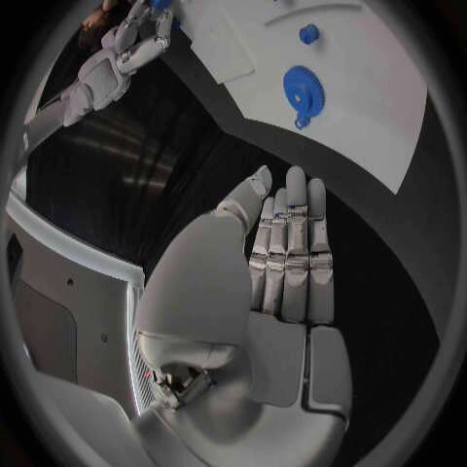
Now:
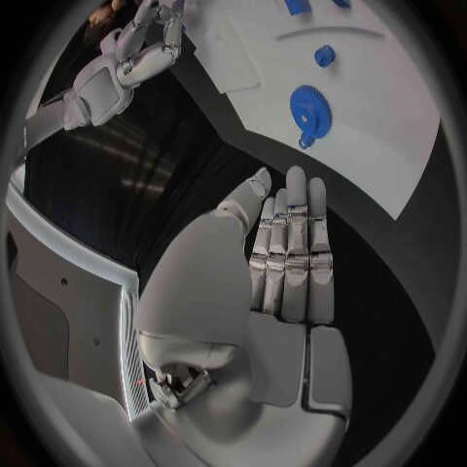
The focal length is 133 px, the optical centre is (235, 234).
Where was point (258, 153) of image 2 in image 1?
[257, 141]
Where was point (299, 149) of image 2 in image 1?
[296, 131]
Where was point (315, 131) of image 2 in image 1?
[309, 110]
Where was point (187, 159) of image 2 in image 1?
[187, 152]
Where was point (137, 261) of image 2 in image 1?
[142, 257]
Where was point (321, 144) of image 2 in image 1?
[316, 123]
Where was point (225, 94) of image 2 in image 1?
[222, 85]
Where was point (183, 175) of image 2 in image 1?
[184, 169]
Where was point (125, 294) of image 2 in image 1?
[131, 290]
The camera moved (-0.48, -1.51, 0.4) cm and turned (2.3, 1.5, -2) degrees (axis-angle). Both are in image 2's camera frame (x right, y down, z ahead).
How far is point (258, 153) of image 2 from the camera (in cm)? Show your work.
Same point in image 1: (257, 141)
Lens distortion: too large to triangulate
Depth ≈ 39.9 cm
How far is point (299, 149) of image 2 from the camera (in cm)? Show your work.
Same point in image 1: (296, 131)
Lens distortion: too large to triangulate
Depth ≈ 21.3 cm
